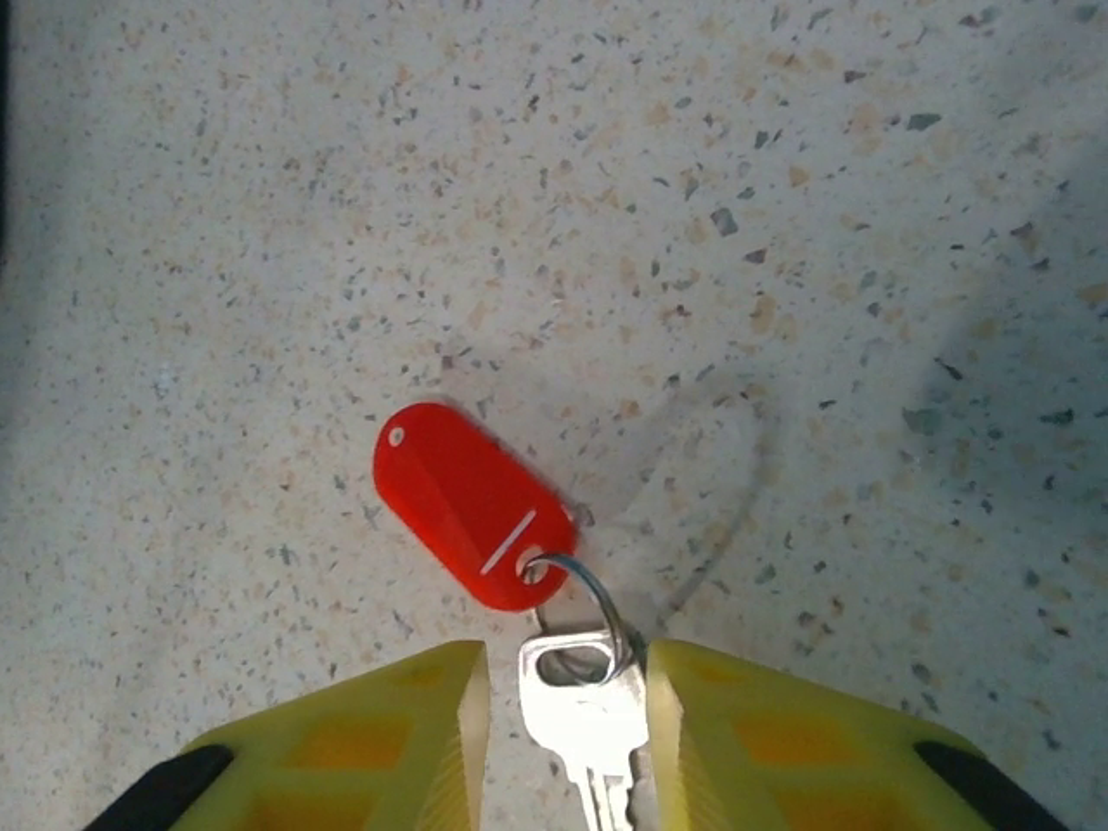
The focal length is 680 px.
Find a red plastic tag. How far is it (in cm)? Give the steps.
Pixel: (475, 506)
Edges: (430, 548), (516, 461)
Size in pixels = sqrt((516 - 430)^2 + (548 - 461)^2) = 122 px
Actual size ≈ 2.3 cm
Depth = focal length * actual size / size in pixels = 680 * 2.3 / 122 = 12.8 cm
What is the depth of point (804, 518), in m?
0.096
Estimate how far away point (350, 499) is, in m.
0.148
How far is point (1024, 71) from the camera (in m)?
0.082
